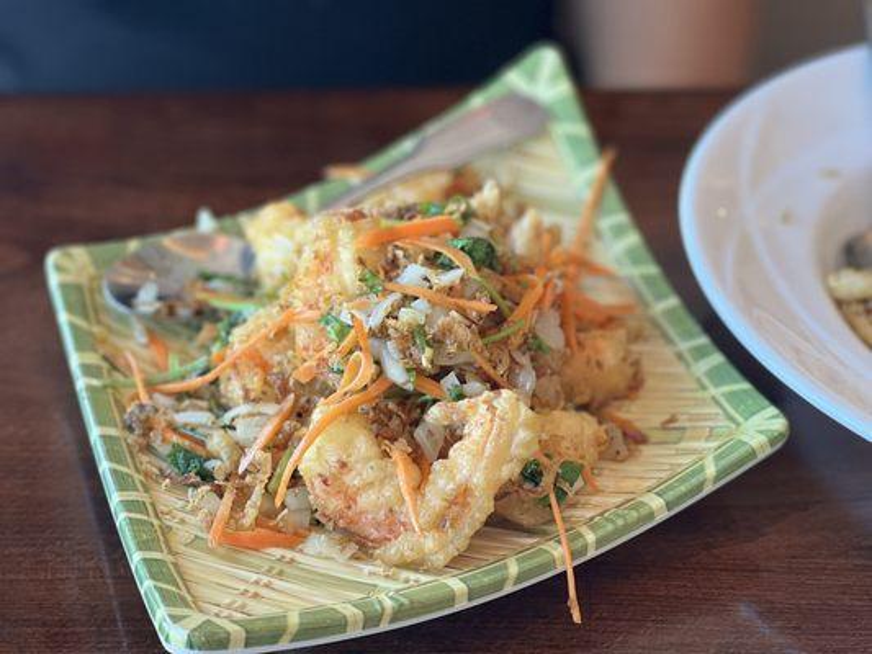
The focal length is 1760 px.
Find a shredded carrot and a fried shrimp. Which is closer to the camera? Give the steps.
Shredded carrot: pixel (239, 352), depth ≈ 59.3 cm
Fried shrimp: pixel (444, 492), depth ≈ 53.6 cm
Depths: 53.6 < 59.3
Closer to the camera: fried shrimp
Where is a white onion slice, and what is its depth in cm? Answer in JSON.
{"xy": [249, 411], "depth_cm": 58.3}
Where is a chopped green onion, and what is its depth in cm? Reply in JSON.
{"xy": [231, 303], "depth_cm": 65.1}
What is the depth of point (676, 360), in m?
0.64
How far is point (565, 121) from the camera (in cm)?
76.5
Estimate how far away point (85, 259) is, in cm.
67.6
